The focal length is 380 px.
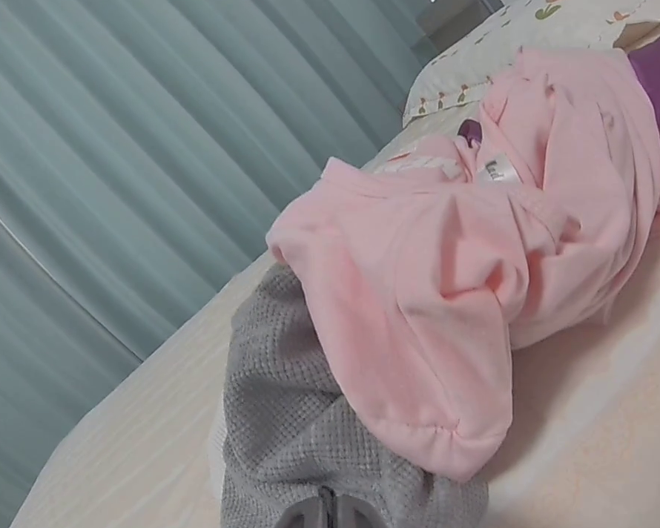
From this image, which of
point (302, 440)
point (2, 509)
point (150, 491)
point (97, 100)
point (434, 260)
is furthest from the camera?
point (2, 509)

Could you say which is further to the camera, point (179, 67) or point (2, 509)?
point (2, 509)

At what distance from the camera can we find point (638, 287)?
6.10 inches

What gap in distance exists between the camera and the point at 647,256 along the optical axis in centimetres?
16.3

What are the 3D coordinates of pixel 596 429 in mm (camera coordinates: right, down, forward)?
(102, 60, 120)

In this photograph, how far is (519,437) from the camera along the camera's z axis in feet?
0.463

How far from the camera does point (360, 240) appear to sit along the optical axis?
0.444 ft

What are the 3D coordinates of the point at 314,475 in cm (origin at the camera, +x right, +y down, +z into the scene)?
(-0.6, 8.7, 14.4)

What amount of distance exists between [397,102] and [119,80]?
97.6cm

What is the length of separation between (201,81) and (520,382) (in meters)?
1.345

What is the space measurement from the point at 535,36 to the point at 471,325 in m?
0.563

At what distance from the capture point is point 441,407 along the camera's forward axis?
11.9 cm

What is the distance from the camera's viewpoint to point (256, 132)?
1280 mm

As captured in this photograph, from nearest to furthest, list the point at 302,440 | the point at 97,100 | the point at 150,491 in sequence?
the point at 302,440 < the point at 150,491 < the point at 97,100

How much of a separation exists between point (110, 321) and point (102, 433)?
28.59 inches

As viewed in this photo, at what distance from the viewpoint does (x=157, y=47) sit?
1145 millimetres

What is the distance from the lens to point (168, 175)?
4.103 feet

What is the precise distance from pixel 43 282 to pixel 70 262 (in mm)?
149

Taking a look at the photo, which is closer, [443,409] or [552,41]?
[443,409]

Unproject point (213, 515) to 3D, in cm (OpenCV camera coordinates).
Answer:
(-8.1, 17.4, 22.7)

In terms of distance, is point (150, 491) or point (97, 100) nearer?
point (150, 491)

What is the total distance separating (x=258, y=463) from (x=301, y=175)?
1255 mm

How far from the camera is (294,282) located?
17.2 centimetres
